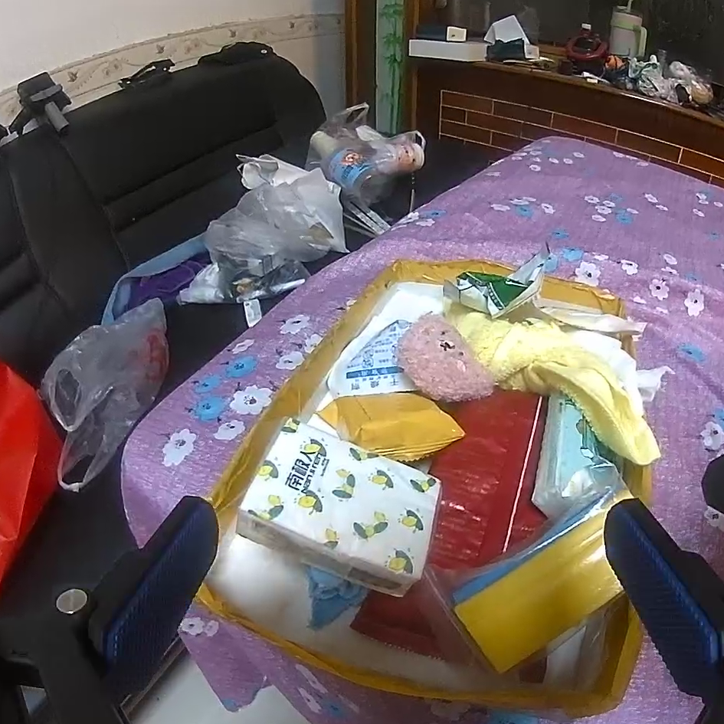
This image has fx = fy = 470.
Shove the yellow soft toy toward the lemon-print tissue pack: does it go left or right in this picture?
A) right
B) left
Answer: B
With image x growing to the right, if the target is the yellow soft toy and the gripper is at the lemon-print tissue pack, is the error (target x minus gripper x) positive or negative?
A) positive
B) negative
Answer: A
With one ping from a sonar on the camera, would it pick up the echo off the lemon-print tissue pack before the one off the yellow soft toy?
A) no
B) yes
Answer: B
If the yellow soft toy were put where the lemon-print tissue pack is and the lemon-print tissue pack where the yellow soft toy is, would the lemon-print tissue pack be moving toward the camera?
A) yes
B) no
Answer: B
